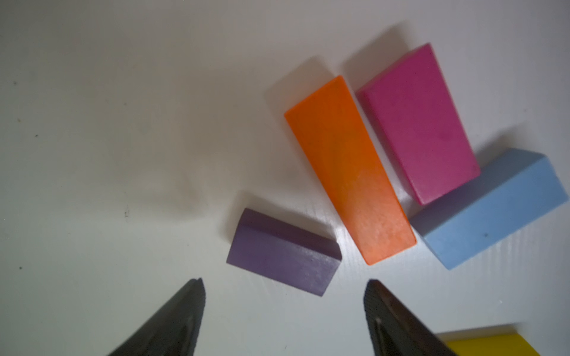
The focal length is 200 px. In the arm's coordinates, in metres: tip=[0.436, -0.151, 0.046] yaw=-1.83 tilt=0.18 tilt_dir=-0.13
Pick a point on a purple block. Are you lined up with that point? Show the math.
Purple block: at (274, 249)
Spot straight below the gripper: (285, 264)
Offset right in the image: about -0.005 m
Offset up in the image: about 0.009 m
Image right, in the arm's axes = (cos(yaw), sin(yaw)) = (cos(-1.83), sin(-1.83)) = (-0.256, -0.967)
Image up, in the arm's axes = (-sin(yaw), cos(yaw)) = (0.967, -0.256)
Move = offset right * image right + offset up * image up = -0.005 * (-0.256, -0.967) + 0.009 * (0.967, -0.256) = (0.010, 0.003) m
New position = tip + move = (0.436, -0.151) + (0.010, 0.003) = (0.446, -0.148) m
Distance to move = sqrt(0.010^2 + 0.003^2) = 0.010 m
Lined up (within 0.02 m)? 0.010 < 0.02, so yes
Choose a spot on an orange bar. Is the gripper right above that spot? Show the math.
Orange bar: at (325, 121)
Spot straight below the gripper: (285, 264)
Offset right in the image: about 0.018 m
Offset up in the image: about 0.072 m
Image right, in the arm's axes = (cos(yaw), sin(yaw)) = (cos(-1.83), sin(-1.83)) = (-0.256, -0.967)
Image up, in the arm's axes = (-sin(yaw), cos(yaw)) = (0.967, -0.256)
Move = offset right * image right + offset up * image up = 0.018 * (-0.256, -0.967) + 0.072 * (0.967, -0.256) = (0.065, -0.036) m
New position = tip + move = (0.436, -0.151) + (0.065, -0.036) = (0.501, -0.187) m
Distance to move = sqrt(0.065^2 + (-0.036)^2) = 0.074 m
Lined up (within 0.02 m)? 0.074 >= 0.02, so no
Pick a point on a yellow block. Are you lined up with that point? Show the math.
Yellow block: at (503, 345)
Spot straight below the gripper: (285, 264)
Offset right in the image: about 0.148 m
Offset up in the image: about -0.065 m
Image right, in the arm's axes = (cos(yaw), sin(yaw)) = (cos(-1.83), sin(-1.83)) = (-0.256, -0.967)
Image up, in the arm's axes = (-sin(yaw), cos(yaw)) = (0.967, -0.256)
Move = offset right * image right + offset up * image up = 0.148 * (-0.256, -0.967) + (-0.065) * (0.967, -0.256) = (-0.101, -0.126) m
New position = tip + move = (0.436, -0.151) + (-0.101, -0.126) = (0.335, -0.277) m
Distance to move = sqrt((-0.101)^2 + (-0.126)^2) = 0.161 m
Lined up (within 0.02 m)? 0.161 >= 0.02, so no
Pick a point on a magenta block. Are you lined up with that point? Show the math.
Magenta block: at (406, 101)
Spot straight below the gripper: (285, 264)
Offset right in the image: about 0.050 m
Offset up in the image: about 0.080 m
Image right, in the arm's axes = (cos(yaw), sin(yaw)) = (cos(-1.83), sin(-1.83)) = (-0.256, -0.967)
Image up, in the arm's axes = (-sin(yaw), cos(yaw)) = (0.967, -0.256)
Move = offset right * image right + offset up * image up = 0.050 * (-0.256, -0.967) + 0.080 * (0.967, -0.256) = (0.065, -0.069) m
New position = tip + move = (0.436, -0.151) + (0.065, -0.069) = (0.501, -0.220) m
Distance to move = sqrt(0.065^2 + (-0.069)^2) = 0.095 m
Lined up (within 0.02 m)? 0.095 >= 0.02, so no
